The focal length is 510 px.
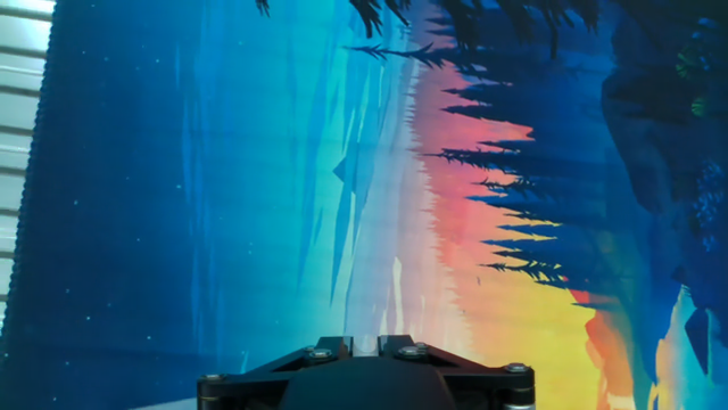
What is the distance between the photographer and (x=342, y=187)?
52.9cm

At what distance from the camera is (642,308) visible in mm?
544

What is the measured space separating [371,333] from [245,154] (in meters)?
0.22

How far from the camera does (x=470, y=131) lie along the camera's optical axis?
552mm

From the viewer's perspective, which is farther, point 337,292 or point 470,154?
point 470,154

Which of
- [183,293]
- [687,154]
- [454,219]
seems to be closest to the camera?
[183,293]

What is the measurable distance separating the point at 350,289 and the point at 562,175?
0.848ft

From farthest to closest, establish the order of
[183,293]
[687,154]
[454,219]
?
[687,154], [454,219], [183,293]

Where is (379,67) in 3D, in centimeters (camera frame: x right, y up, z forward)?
(1.2, 15.5, 55.1)

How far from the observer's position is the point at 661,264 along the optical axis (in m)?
0.55

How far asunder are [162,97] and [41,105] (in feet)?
0.38

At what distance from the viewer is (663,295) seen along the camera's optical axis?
549mm

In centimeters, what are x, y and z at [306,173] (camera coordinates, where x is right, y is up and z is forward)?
(-6.4, 4.0, 52.7)

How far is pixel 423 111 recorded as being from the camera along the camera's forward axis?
1.803 feet

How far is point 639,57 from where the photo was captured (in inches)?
23.13

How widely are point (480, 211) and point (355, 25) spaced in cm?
24.0

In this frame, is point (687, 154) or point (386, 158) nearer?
point (386, 158)

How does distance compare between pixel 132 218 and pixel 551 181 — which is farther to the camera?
pixel 551 181

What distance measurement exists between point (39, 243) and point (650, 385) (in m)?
0.62

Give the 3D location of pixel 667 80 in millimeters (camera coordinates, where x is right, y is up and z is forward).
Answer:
(340, 150, 587)

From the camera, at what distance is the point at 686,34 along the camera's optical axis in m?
0.60

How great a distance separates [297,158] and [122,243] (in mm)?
188

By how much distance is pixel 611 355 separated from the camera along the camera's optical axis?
53.3cm
